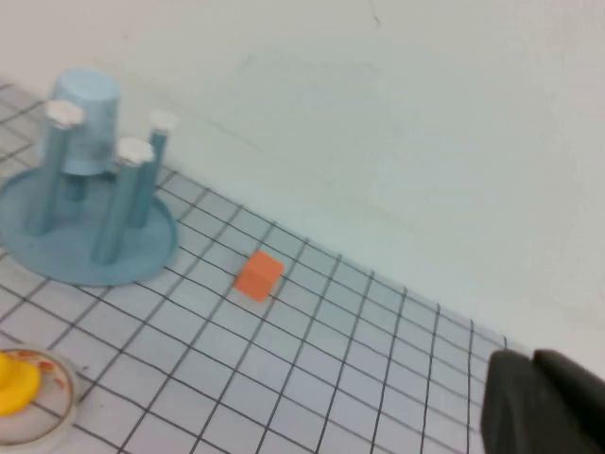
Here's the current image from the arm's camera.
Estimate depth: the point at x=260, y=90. roughly 26.7 inches
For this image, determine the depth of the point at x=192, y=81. roughly 27.4 inches
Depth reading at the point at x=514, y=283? roughly 28.5 inches
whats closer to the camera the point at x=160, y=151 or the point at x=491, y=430 the point at x=491, y=430
